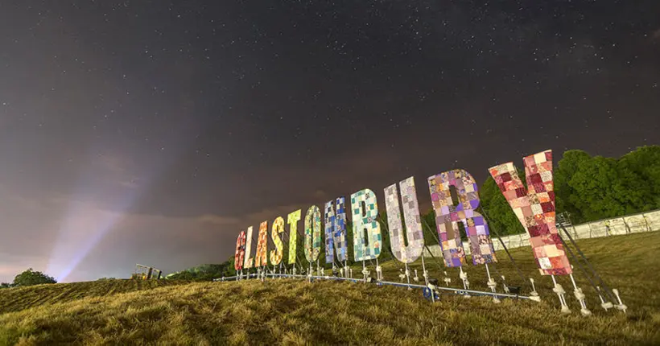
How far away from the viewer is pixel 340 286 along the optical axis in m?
13.1

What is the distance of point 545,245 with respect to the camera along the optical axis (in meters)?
8.57

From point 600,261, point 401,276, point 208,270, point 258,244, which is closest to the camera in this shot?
point 600,261

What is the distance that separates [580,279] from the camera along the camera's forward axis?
12797mm

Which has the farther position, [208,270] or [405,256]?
[208,270]

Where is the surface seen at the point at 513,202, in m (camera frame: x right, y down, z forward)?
(6.38, 1.02, 9.43)

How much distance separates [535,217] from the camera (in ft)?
29.0

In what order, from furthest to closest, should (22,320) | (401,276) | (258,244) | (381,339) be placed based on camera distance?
1. (258,244)
2. (401,276)
3. (22,320)
4. (381,339)

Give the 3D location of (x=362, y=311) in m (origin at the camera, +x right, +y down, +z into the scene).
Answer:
(1.02, 4.35, 8.47)

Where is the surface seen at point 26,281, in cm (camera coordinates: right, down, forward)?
(-6655, 2371, 5925)

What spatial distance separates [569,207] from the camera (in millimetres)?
46656

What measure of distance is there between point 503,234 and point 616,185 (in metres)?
16.5

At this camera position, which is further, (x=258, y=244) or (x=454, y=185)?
(x=258, y=244)

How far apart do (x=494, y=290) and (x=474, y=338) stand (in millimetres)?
5037

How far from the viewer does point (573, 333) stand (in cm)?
622

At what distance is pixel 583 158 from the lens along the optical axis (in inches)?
1778

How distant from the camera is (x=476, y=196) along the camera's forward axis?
35.9 feet

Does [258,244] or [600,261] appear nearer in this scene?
[600,261]

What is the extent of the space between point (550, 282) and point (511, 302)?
673 centimetres

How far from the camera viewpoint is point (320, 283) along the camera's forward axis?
14625 mm

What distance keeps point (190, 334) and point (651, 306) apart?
11.4 m

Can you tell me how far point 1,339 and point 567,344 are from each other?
498 inches

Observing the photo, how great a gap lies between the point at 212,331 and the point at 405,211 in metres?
9.01
